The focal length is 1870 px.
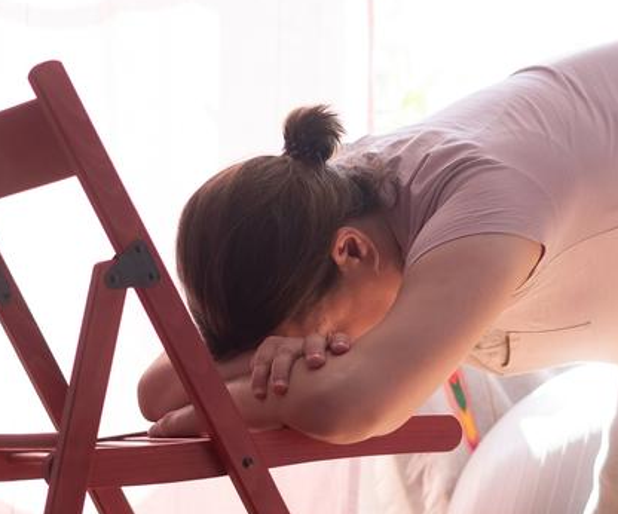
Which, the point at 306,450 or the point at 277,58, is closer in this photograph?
the point at 306,450

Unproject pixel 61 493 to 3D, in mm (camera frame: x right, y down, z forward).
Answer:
(-215, 206, 1626)

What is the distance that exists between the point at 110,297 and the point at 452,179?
0.33 metres

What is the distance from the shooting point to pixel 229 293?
1.77 meters

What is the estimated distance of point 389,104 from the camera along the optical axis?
318 cm

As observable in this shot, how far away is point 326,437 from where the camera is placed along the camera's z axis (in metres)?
1.65

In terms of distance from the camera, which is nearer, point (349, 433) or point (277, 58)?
point (349, 433)

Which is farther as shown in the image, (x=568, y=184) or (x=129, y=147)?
(x=129, y=147)

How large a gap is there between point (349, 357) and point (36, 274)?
1202 millimetres

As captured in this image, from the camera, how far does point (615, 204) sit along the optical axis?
181 centimetres

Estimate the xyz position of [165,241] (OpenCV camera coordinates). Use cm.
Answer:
(-21, -2, 281)

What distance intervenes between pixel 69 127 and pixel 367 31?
1.38 meters

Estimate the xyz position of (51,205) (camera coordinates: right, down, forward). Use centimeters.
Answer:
(-38, -7, 276)

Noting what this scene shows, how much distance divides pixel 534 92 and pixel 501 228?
253 millimetres

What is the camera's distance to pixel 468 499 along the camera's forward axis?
2.72 m

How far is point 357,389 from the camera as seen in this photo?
160 cm

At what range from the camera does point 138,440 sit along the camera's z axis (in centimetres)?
183

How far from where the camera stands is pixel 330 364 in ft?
5.38

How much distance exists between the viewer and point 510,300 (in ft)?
5.79

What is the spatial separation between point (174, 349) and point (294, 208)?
185 mm

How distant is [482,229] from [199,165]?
4.20 feet
